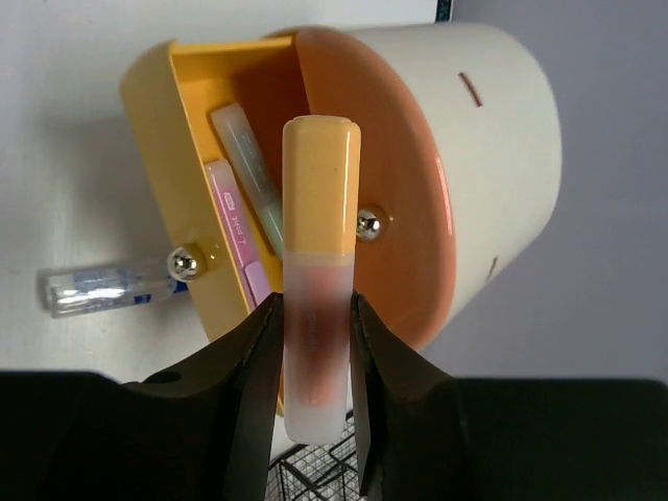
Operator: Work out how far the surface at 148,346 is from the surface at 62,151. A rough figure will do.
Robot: About 173 mm apart.
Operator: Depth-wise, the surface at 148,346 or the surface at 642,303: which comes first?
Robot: The surface at 148,346, it seems.
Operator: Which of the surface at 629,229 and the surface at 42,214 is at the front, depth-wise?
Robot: The nearer one is the surface at 42,214.
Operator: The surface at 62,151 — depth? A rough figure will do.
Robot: I'd say 305 mm.
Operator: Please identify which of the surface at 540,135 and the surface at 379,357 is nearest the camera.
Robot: That would be the surface at 379,357.
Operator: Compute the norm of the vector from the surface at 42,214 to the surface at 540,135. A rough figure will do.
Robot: Estimated: 363 mm.
